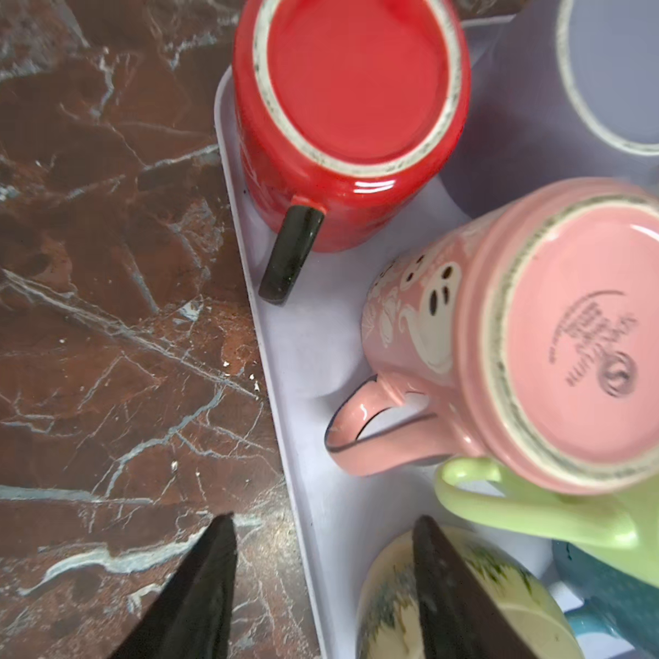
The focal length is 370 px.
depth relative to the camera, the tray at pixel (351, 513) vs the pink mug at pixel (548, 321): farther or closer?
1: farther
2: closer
1
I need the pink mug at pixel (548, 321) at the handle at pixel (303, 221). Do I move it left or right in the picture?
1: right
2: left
2
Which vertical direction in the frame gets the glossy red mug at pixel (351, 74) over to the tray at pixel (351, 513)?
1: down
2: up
1
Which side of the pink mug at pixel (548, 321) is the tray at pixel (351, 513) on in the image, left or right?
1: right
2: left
2
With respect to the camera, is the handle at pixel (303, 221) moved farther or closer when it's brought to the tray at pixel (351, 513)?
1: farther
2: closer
1
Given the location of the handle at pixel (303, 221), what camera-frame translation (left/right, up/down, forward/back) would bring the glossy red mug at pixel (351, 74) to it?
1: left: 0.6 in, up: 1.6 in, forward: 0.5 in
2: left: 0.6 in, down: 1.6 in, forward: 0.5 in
2
